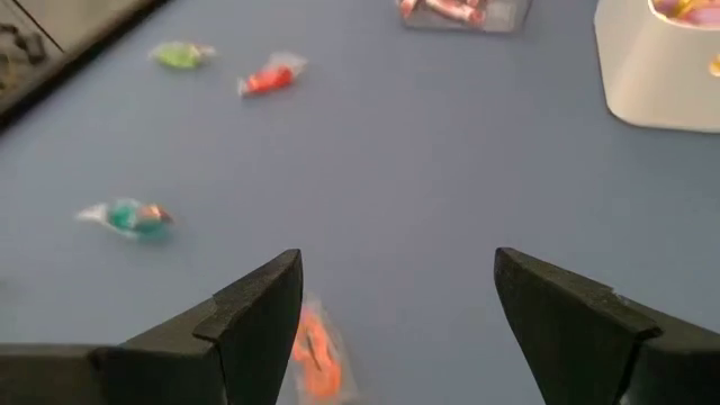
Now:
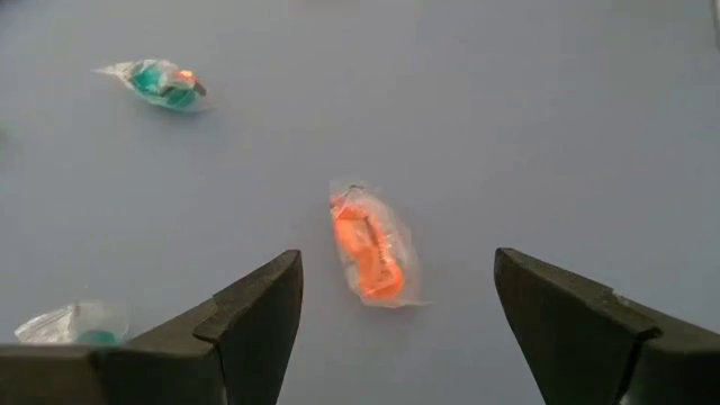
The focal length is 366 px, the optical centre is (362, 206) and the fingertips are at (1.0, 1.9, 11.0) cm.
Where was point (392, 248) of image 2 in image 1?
[328, 352]
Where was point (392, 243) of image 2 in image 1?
[327, 348]
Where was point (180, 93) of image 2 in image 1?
[150, 226]
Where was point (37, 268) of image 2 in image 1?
out of view
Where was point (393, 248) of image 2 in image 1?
[328, 352]
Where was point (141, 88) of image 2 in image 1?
[117, 225]
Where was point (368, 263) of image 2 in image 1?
[309, 369]
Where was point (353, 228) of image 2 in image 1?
[296, 339]
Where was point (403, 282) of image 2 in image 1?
[339, 379]
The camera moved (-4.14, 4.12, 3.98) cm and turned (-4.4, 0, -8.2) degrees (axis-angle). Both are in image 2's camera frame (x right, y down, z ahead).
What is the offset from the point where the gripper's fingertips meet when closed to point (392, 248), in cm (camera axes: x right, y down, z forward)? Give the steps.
Match in image 1: (328, 352)
Lens distortion: small
Without the rotation = (328, 352) rotated by (4.4, 0, 8.2) degrees = (311, 314)
Disparity in x = 311 − 392 = -81 px
Pixels from centre = 311 − 362 = -51 px
Depth = (focal length × move right − pixels from centre × move ahead) / disparity = (366 × (-4.14) − (-51) × 3.98) / (-81) = (-1515.24 − (-202.98)) / (-81) = -1312.26 / (-81) = 16.2 cm
Right of the camera = (x − centre x) × depth / focal length = (392 − 362) × 16.2 / 366 = 1.3 cm
Down from the camera = (y − centre y) × depth / focal length = (248 − 206) × 16.2 / 366 = 1.9 cm
From the fingertips = (right, down, depth) − fingertips = (1.3, 1.9, 16.2) − (1.0, 1.9, 11.0) = (0.3, 0.0, 5.2) cm
Between the fingers? no
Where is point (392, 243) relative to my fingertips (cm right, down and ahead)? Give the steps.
Match in image 1: (327, 348)
Lens distortion: small
Without the rotation = (327, 348) rotated by (4.4, 0, 8.2) degrees = (310, 310)
Disparity in x = 310 − 392 = -82 px
Pixels from centre = 310 − 362 = -52 px
Depth = (focal length × move right − pixels from centre × move ahead) / disparity = (366 × (-4.14) − (-52) × 3.98) / (-82) = (-1515.24 − (-206.96)) / (-82) = -1308.28 / (-82) = 16.0 cm
Right of the camera = (x − centre x) × depth / focal length = (392 − 362) × 16.0 / 366 = 1.3 cm
Down from the camera = (y − centre y) × depth / focal length = (243 − 206) × 16.0 / 366 = 1.6 cm
From the fingertips = (right, down, depth) − fingertips = (1.3, 1.6, 16.0) − (1.0, 1.9, 11.0) = (0.3, -0.3, 5.0) cm
Between the fingers? no
